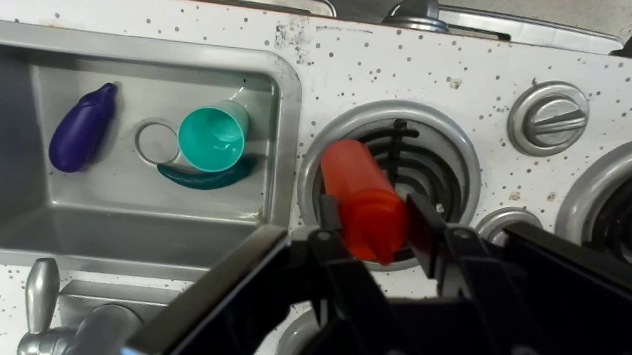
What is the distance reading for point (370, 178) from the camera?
0.580ft

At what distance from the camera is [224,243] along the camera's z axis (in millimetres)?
329

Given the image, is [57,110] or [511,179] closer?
[511,179]

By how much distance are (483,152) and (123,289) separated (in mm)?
301

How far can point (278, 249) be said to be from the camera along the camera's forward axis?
4.62 inches

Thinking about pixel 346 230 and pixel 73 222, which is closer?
pixel 346 230

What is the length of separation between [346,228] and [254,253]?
0.197 feet

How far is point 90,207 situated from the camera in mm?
356

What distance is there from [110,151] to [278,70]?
19.9 centimetres

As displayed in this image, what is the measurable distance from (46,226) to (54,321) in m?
0.086

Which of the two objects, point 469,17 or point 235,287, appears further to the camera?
point 469,17

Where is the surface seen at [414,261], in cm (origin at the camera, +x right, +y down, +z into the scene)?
(7.8, 6.5, 28.1)

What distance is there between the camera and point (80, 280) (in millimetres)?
298

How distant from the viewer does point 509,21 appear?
0.356 m

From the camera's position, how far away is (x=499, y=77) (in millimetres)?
242

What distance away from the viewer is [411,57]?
0.240 meters

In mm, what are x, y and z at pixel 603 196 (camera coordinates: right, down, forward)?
(208, 13, 261)

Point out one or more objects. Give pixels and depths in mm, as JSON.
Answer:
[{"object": "red plastic-looking cylindrical sauce bottle", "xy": [359, 184], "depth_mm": 171}]
